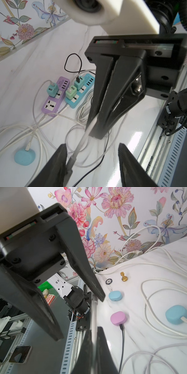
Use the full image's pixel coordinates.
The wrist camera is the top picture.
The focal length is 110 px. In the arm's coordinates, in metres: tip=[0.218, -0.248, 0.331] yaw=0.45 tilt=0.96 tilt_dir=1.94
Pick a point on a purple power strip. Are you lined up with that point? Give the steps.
Purple power strip: at (55, 98)
Spot straight below the gripper: (83, 150)
Error right in the picture: about -0.120 m
Error up in the picture: about 0.169 m
Picture right, in the arm's axes = (cos(yaw), sin(yaw)) = (cos(0.45), sin(0.45)) = (0.900, 0.435)
Picture up, in the arm's axes = (-sin(yaw), cos(yaw)) = (-0.435, 0.900)
Move = error right * picture right + error up * picture up = -0.120 * (0.900, 0.435) + 0.169 * (-0.435, 0.900) = (-0.182, 0.100) m
Target = tip + move = (0.218, -0.248) + (-0.182, 0.100) = (0.036, -0.148) m
Distance to move = sqrt((-0.182)^2 + 0.100^2) = 0.208 m
Lined up (within 0.02 m)? 0.208 >= 0.02, so no
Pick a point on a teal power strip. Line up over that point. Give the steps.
Teal power strip: at (82, 90)
Spot straight below the gripper: (83, 150)
Error right in the picture: about -0.014 m
Error up in the picture: about 0.209 m
Picture right, in the arm's axes = (cos(yaw), sin(yaw)) = (cos(0.45), sin(0.45)) = (0.900, 0.435)
Picture up, in the arm's axes = (-sin(yaw), cos(yaw)) = (-0.435, 0.900)
Move = error right * picture right + error up * picture up = -0.014 * (0.900, 0.435) + 0.209 * (-0.435, 0.900) = (-0.104, 0.182) m
Target = tip + move = (0.218, -0.248) + (-0.104, 0.182) = (0.114, -0.066) m
Distance to move = sqrt((-0.104)^2 + 0.182^2) = 0.210 m
Lined up before the move (within 0.02 m)? 0.210 >= 0.02, so no
